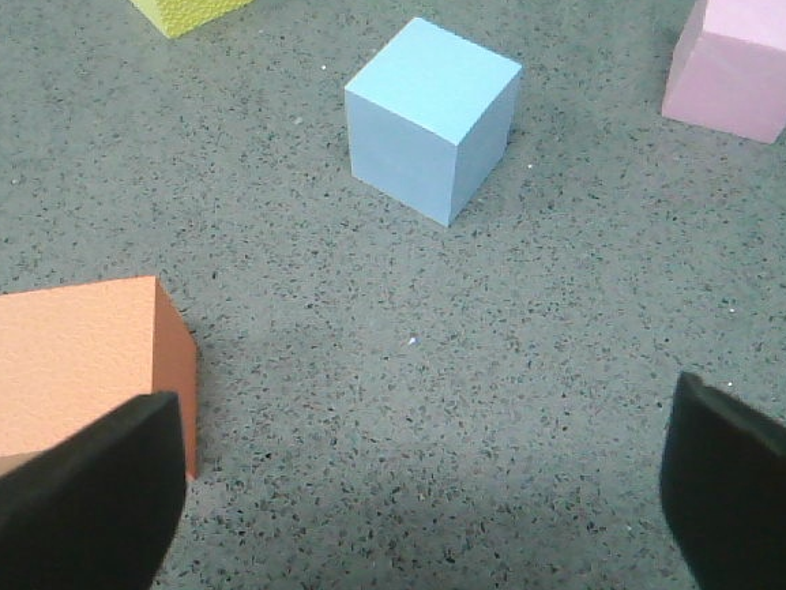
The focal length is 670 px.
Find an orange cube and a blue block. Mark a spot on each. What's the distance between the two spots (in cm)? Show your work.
Orange cube: pixel (72, 349), depth ≈ 22.7 cm
Blue block: pixel (432, 100), depth ≈ 29.6 cm
Gap in the image plane ≈ 16.0 cm
Depth gap = 29.6 - 22.7 = 6.9 cm
Straight-line distance = √(gap in the image plane² + depth gap²) = √(16.0² + 6.9²) = 17.4 cm
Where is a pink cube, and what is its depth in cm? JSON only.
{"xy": [753, 48], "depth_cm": 32.7}
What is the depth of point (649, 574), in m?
0.254
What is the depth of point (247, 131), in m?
0.362
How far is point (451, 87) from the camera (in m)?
0.300
